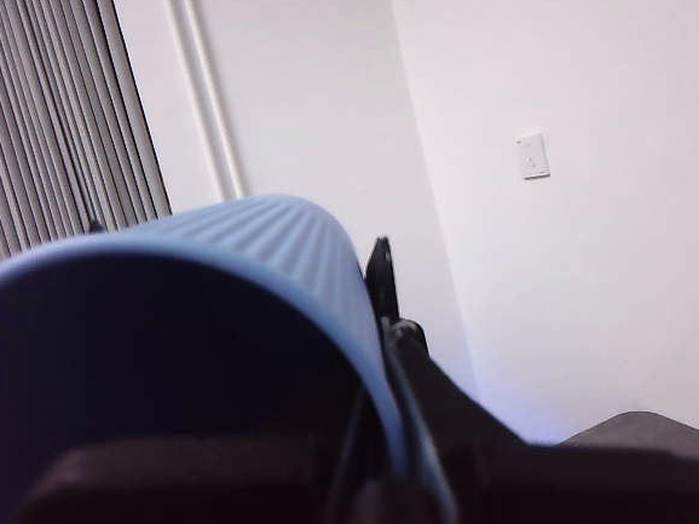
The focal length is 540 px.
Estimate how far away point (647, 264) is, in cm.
94.5
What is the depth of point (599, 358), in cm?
111.2
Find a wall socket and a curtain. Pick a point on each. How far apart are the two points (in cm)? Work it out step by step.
Wall socket: pixel (533, 155), depth ≈ 108.1 cm
Curtain: pixel (50, 99), depth ≈ 132.5 cm
Difference in the image plane ≈ 111.8 cm
Depth difference = 132.5 − 108.1 = 24.4 cm
Straight-line distance = √(difference in the image plane² + depth difference²) = √(111.8² + 24.4²) = 114.4 cm
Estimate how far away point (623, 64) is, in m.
0.869
